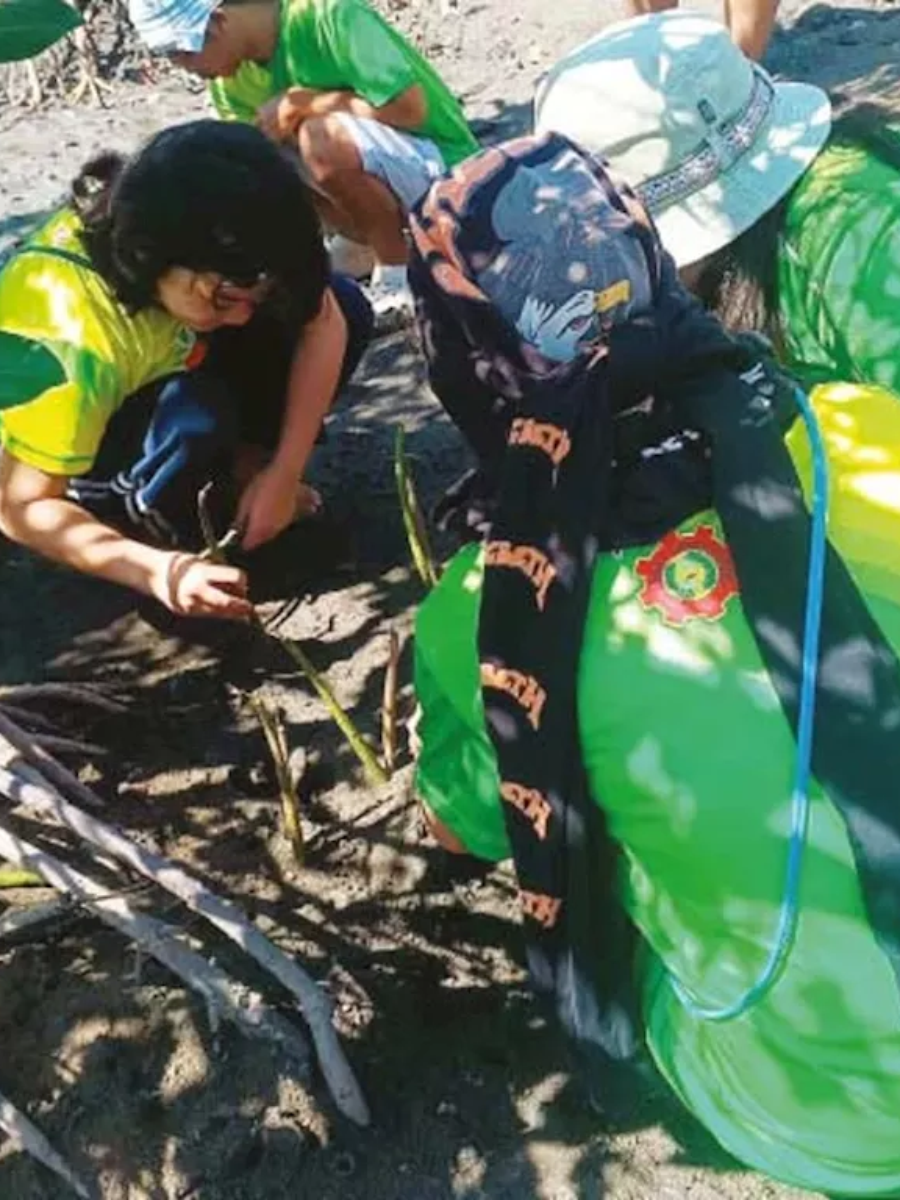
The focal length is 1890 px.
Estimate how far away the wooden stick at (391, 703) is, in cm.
176.4
